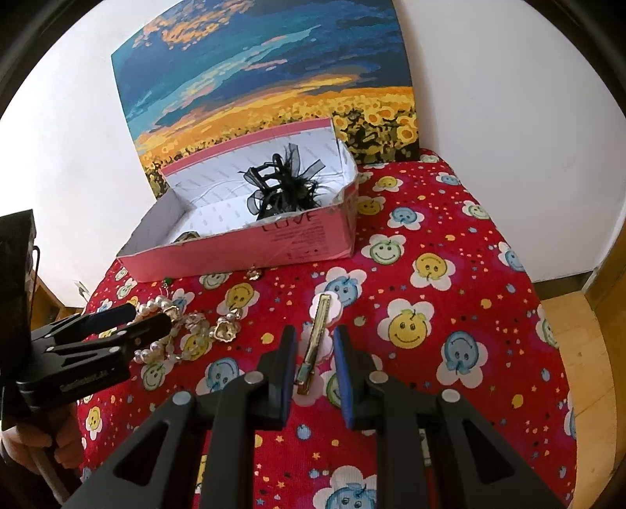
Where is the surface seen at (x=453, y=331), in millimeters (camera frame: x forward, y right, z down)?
(134, 94, 49)

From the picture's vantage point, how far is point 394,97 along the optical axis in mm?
281

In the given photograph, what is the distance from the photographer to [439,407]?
5.6cm

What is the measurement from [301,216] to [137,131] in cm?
42.3

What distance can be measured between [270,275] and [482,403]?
0.639ft

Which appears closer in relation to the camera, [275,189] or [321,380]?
[321,380]

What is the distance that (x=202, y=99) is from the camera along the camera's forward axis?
301 mm

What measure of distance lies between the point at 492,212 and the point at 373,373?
1.682ft

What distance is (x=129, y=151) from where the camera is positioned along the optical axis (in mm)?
392

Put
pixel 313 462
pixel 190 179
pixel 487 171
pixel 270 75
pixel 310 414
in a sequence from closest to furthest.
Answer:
pixel 313 462, pixel 310 414, pixel 270 75, pixel 190 179, pixel 487 171

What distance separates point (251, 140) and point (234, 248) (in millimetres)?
175

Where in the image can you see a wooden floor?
(579,333)

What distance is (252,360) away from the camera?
154 millimetres

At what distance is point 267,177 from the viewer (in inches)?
9.04

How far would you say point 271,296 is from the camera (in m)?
0.196

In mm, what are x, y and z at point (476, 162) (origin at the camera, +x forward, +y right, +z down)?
(357, 310, -181)

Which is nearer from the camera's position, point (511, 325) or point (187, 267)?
point (511, 325)

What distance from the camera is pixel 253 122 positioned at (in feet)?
1.067

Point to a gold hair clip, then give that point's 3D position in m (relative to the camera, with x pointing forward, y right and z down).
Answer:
[314, 345], at (0.118, 0.001, 0.047)
